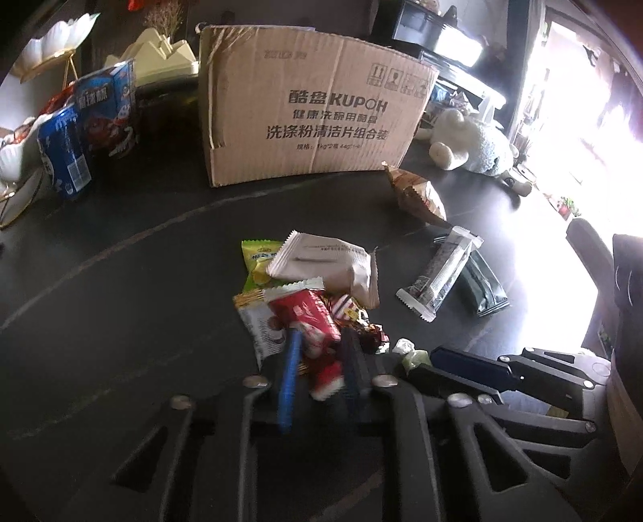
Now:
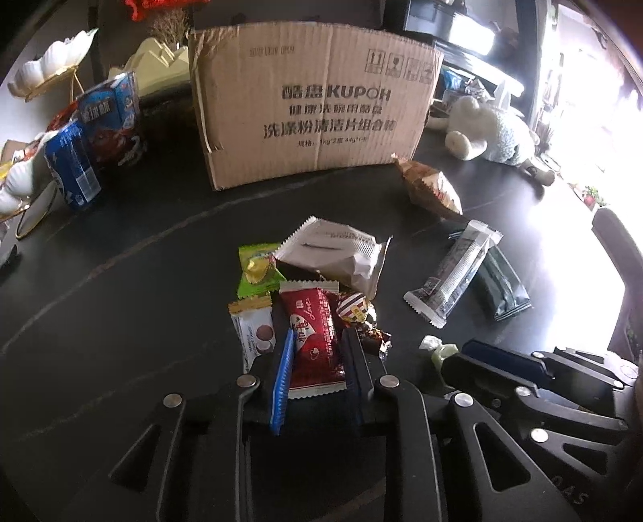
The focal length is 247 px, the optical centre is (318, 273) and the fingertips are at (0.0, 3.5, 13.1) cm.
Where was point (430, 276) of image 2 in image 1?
[420, 275]
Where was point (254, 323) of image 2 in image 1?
[263, 315]
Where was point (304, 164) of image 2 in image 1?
[300, 167]
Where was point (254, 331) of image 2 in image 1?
[265, 322]
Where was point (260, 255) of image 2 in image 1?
[263, 255]
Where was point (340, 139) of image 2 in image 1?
[336, 145]
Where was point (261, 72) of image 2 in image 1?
[272, 75]
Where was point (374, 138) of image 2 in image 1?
[367, 146]
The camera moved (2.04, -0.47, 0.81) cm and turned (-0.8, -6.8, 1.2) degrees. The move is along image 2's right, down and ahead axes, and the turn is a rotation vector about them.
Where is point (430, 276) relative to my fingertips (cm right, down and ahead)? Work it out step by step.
In image 1: (420, 275)
Lens distortion: small
Corrected for the turn = (420, 275) rotated by (0.8, 6.8, -1.2) degrees = (456, 269)
Shift in x = 456 - 430 = 26 px
Pixels from centre = 456 - 318 = 138 px
Depth = (focal length * move right - pixels from centre * move ahead) / shift = (247 * 2.04 - 138 * 0.81) / 26 = (503.88 - 111.78) / 26 = 392.1 / 26 = 15.1 cm
Right of the camera ≈ 7.3 cm
Down from the camera ≈ 0.2 cm
From the fingertips = (right, down, depth) - fingertips = (7.3, 0.2, 15.1) - (0.0, 3.5, 13.1) = (7.3, -3.3, 2.0) cm
Would closing now pinch that exact spot? no
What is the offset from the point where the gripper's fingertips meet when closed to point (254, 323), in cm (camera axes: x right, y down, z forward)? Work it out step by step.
In image 1: (263, 315)
Lens distortion: small
Corrected for the turn = (263, 315) rotated by (0.8, 6.8, -1.2) degrees = (294, 312)
Shift in x = 294 - 254 = 40 px
Pixels from centre = 294 - 318 = -24 px
Depth = (focal length * move right - pixels from centre * move ahead) / shift = (247 * 2.04 - (-24) * 0.81) / 40 = (503.88 - (-19.44)) / 40 = 523.32 / 40 = 13.1 cm
Right of the camera ≈ -3.5 cm
Down from the camera ≈ 2.8 cm
From the fingertips = (right, down, depth) - fingertips = (-3.5, 2.8, 13.1) - (0.0, 3.5, 13.1) = (-3.5, -0.7, 0.0) cm
Would closing now pinch that exact spot? maybe
